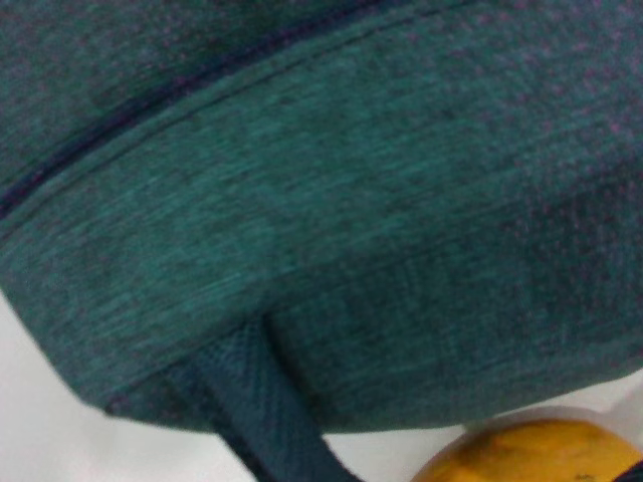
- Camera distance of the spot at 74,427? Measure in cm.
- The camera is 29.0 cm from the spot at 74,427.
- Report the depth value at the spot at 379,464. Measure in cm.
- The depth is 27.2 cm.
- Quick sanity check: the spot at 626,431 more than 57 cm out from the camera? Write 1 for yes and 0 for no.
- 0
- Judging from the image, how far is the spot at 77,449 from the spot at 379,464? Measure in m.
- Looks like 0.141 m.
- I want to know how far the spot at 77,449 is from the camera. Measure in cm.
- Roughly 28.8 cm from the viewpoint.
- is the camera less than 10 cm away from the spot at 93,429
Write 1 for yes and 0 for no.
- 0
